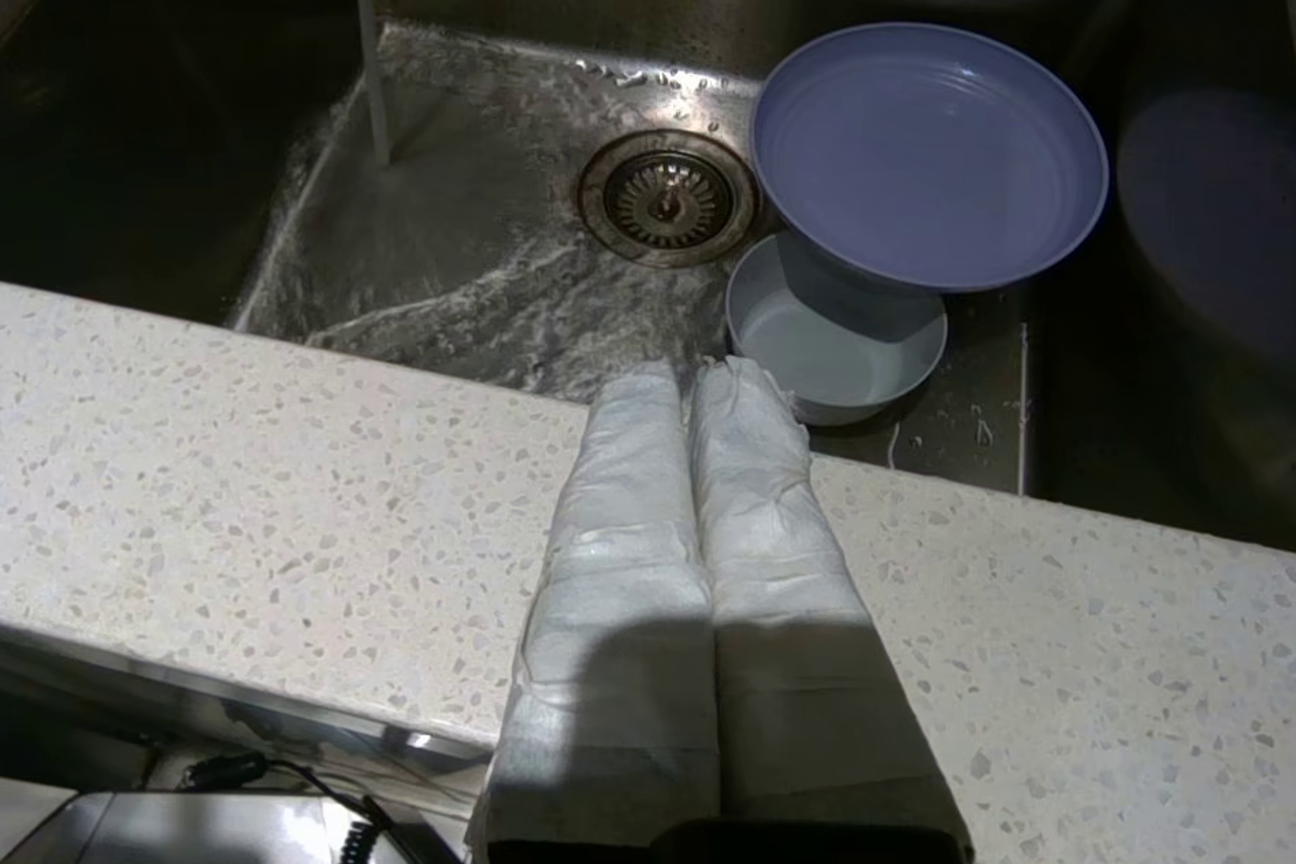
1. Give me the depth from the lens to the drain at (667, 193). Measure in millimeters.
about 568 millimeters
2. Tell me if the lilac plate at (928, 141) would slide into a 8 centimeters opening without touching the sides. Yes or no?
no
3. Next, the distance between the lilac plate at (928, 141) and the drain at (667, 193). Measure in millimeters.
about 159 millimeters
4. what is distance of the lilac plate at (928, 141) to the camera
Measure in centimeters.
about 50.2 centimeters
